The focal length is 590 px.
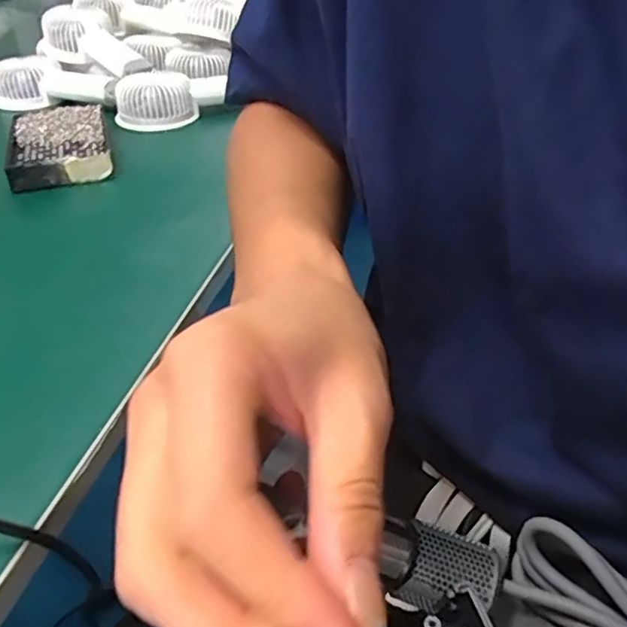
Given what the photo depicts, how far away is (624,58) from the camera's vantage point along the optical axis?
0.637ft

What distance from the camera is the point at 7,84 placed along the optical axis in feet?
2.16

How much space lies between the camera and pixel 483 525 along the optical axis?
1.109 ft

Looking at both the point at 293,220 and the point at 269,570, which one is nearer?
the point at 269,570

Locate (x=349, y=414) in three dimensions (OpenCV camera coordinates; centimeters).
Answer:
(1.0, 2.9, 16.7)

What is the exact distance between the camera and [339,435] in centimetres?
16.3

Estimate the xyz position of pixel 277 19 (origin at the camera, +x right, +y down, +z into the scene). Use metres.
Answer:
(-0.020, -0.157, 0.313)

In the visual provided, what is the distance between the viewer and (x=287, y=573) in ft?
0.42

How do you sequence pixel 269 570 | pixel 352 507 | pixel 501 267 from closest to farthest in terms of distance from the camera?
pixel 269 570, pixel 352 507, pixel 501 267

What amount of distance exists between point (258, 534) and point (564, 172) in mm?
170

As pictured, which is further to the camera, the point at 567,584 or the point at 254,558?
the point at 567,584

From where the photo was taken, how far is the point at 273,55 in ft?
1.09

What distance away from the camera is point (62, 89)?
66.2 centimetres

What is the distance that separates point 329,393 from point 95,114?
0.52m

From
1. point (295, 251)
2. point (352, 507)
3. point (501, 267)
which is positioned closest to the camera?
point (352, 507)

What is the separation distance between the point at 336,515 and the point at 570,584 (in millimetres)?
181

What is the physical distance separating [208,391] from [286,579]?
1.85 inches

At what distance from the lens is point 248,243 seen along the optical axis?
280mm

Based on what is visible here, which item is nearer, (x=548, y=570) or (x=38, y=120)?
(x=548, y=570)

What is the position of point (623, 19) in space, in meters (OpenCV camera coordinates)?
(0.099, -0.094, 0.191)

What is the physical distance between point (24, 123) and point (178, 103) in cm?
15.2

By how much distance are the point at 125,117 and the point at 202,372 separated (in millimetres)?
547

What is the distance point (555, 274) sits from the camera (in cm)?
24.1
